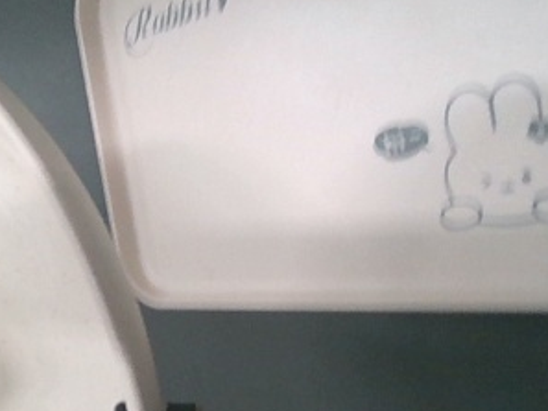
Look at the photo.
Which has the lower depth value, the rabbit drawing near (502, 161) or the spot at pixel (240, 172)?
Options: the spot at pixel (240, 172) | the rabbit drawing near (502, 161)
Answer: the rabbit drawing near (502, 161)
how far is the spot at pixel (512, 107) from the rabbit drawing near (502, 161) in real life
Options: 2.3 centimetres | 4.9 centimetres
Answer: 2.3 centimetres
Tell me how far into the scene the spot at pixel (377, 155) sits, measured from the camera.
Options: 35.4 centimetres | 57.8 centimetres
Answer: 35.4 centimetres
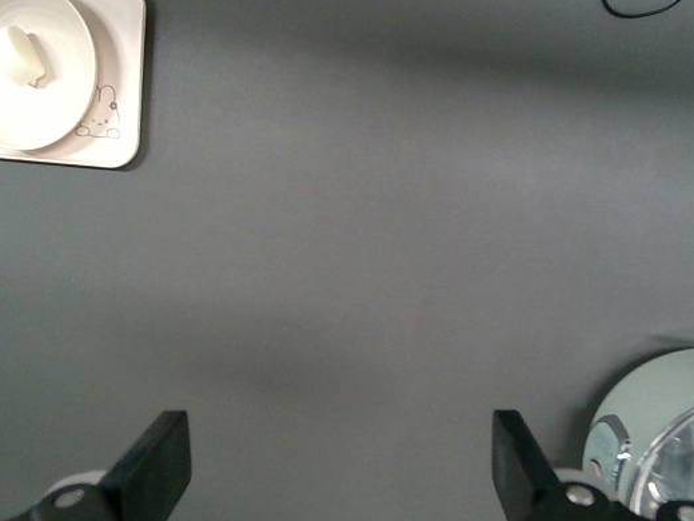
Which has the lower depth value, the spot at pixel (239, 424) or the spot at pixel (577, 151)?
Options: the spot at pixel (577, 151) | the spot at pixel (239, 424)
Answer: the spot at pixel (577, 151)
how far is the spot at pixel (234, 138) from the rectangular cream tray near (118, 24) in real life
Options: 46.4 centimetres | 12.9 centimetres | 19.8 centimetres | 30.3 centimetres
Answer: 19.8 centimetres
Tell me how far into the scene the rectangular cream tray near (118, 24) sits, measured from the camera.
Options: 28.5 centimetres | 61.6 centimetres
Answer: 61.6 centimetres
